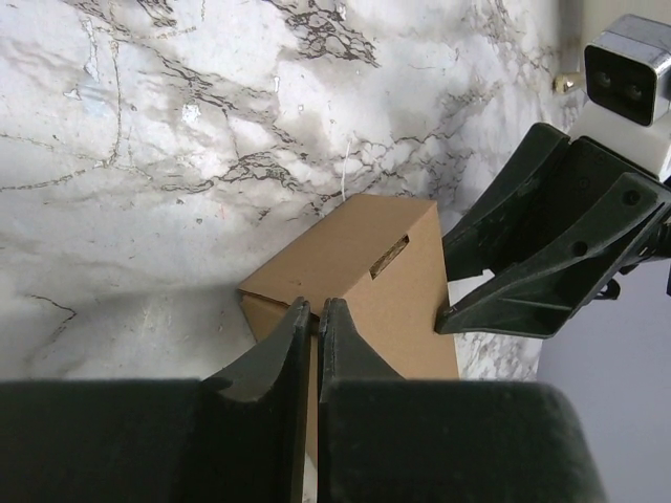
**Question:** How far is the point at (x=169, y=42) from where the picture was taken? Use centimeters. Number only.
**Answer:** 14.0

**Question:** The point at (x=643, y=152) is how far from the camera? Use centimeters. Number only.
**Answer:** 21.0

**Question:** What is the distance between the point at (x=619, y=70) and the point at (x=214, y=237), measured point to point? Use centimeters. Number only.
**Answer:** 20.7

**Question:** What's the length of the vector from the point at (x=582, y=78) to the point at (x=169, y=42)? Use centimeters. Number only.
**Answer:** 51.5

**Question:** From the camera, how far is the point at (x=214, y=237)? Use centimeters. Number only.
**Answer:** 16.7

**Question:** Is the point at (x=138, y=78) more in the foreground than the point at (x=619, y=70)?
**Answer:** yes

